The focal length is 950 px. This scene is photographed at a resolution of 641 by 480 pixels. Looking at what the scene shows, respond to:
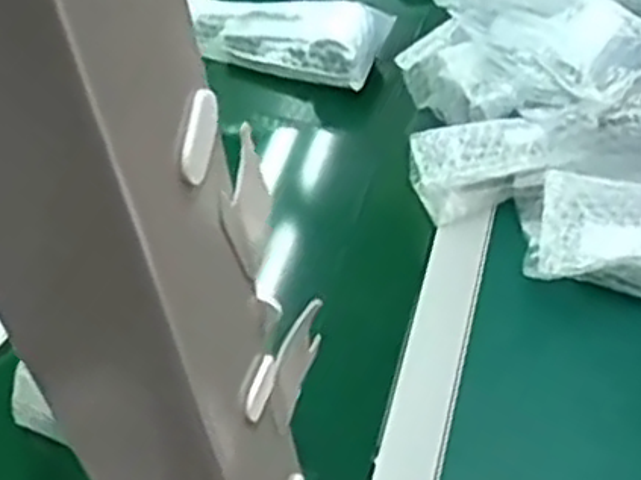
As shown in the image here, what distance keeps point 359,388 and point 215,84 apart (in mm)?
384

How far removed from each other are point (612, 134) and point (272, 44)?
0.35 m

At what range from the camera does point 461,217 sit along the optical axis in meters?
0.76

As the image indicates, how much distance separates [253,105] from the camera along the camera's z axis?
0.94 m

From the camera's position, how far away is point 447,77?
81.8cm

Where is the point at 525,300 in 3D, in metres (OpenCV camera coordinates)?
(0.150, 0.044, 0.697)

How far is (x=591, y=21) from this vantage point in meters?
0.71

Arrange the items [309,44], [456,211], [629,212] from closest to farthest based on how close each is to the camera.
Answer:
[629,212] < [456,211] < [309,44]

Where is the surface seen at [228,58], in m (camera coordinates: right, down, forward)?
(-0.089, -0.174, 0.909)

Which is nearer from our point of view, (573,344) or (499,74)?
(573,344)

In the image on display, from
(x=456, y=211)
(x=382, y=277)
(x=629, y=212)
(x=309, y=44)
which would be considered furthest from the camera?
(x=382, y=277)

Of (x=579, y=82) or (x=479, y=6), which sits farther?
(x=479, y=6)

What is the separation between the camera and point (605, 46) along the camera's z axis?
2.287ft

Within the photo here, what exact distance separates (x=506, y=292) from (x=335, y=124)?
0.30 metres

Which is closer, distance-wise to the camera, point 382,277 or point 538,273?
point 538,273

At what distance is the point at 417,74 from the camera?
826 mm

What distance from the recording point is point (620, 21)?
0.70 meters

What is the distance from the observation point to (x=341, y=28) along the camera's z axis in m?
0.87

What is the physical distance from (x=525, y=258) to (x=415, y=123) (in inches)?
7.93

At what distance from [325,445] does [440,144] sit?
47.1 centimetres

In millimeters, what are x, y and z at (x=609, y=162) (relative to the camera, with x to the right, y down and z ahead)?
(211, -56, 692)

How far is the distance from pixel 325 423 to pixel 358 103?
1.258 ft

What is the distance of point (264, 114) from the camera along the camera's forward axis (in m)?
0.95
